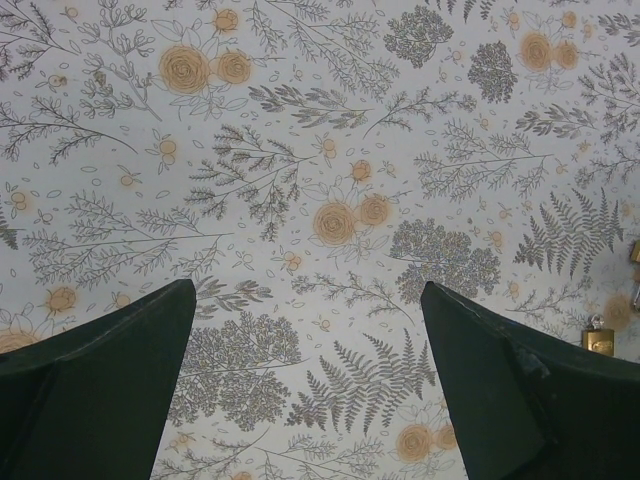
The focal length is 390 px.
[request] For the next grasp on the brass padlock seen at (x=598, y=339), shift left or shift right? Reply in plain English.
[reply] It's right for the brass padlock seen at (x=598, y=339).
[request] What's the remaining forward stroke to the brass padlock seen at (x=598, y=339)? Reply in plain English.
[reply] About 11.8 centimeters, forward only.
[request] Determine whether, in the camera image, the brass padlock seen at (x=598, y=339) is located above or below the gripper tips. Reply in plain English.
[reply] In the camera image, the brass padlock seen at (x=598, y=339) is below the gripper tips.
